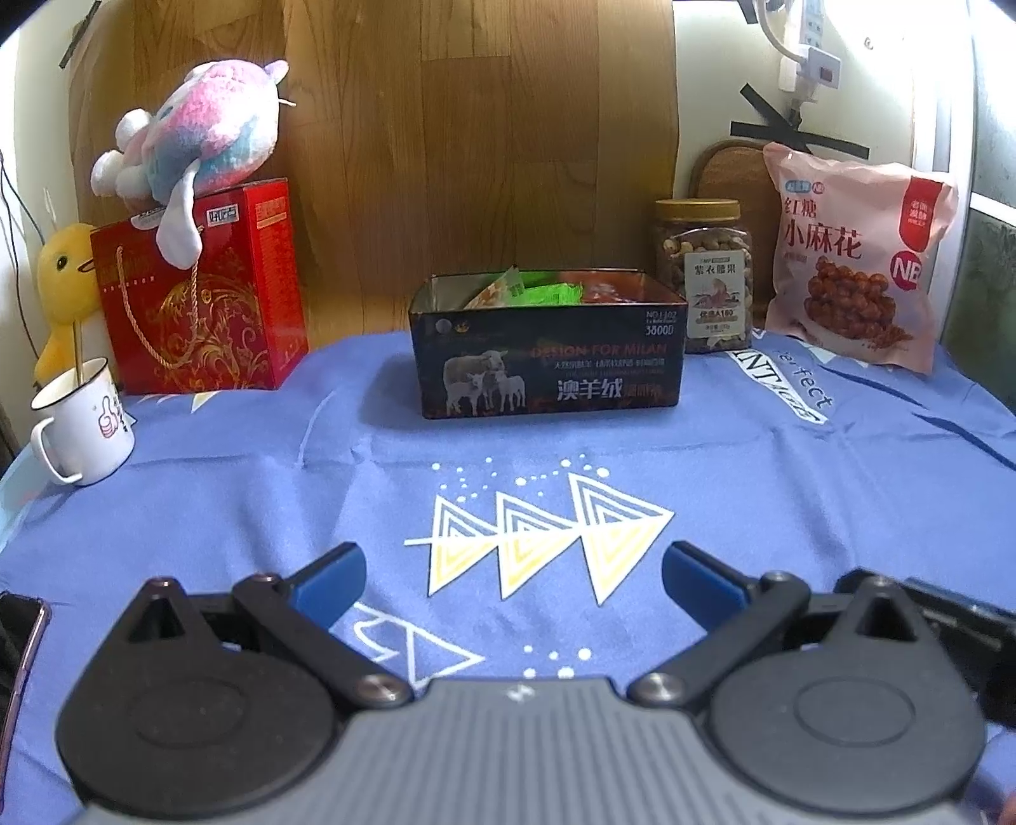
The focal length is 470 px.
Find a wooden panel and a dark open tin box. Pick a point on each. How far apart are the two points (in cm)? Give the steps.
Wooden panel: at (476, 127), depth: about 40.5 cm
Dark open tin box: at (547, 356), depth: about 33.6 cm
Offset in the image plane: about 26.3 cm
Depth offset = 40.5 - 33.6 = 6.9 cm
Straight-line distance = sqrt(offset in the image plane^2 + depth offset^2) = sqrt(26.3^2 + 6.9^2) = 27.2 cm
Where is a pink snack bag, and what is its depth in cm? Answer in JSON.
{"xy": [857, 255], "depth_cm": 37.6}
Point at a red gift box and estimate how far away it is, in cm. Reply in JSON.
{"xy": [204, 293], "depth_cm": 35.3}
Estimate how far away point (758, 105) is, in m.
0.403
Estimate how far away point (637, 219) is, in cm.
47.9
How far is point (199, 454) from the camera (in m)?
0.312
